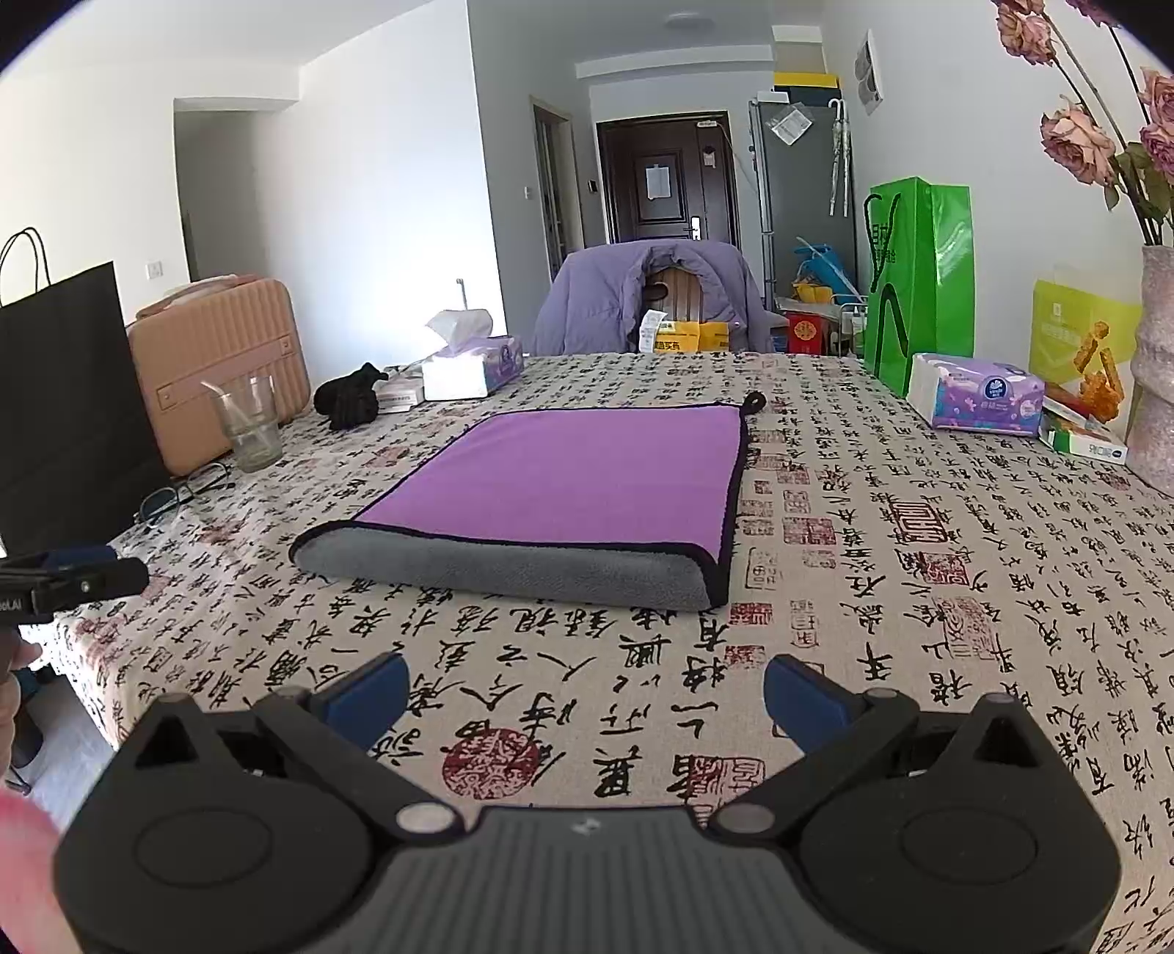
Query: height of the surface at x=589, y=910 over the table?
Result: Its height is 12.9cm.
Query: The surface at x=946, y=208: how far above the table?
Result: It's 23.5cm up.
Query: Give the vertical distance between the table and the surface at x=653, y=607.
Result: It's 0.0cm up.
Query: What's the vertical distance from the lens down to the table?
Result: It's 18.1cm up.
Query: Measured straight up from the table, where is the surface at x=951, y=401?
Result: It's 3.4cm up.
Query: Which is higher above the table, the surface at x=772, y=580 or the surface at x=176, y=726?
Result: The surface at x=176, y=726 is higher.
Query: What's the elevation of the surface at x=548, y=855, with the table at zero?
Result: It's 12.7cm up.
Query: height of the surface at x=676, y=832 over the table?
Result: Its height is 12.5cm.
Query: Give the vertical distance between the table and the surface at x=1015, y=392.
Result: Its height is 5.1cm.
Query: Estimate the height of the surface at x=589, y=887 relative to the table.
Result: Its height is 12.8cm.
